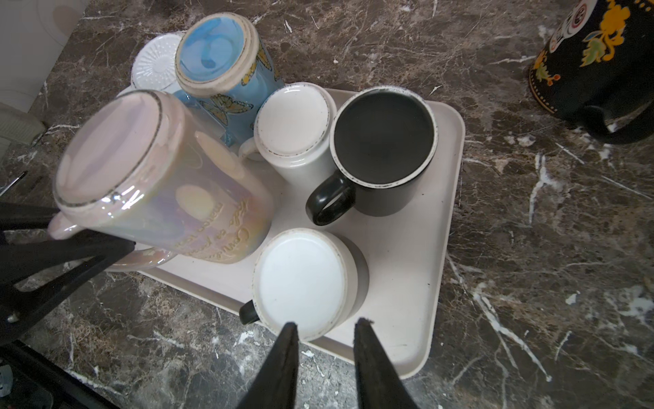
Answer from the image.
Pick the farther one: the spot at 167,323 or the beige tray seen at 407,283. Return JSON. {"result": "spot at 167,323"}
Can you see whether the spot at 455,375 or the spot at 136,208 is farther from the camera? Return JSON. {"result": "spot at 455,375"}
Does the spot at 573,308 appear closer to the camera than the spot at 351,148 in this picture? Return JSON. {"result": false}
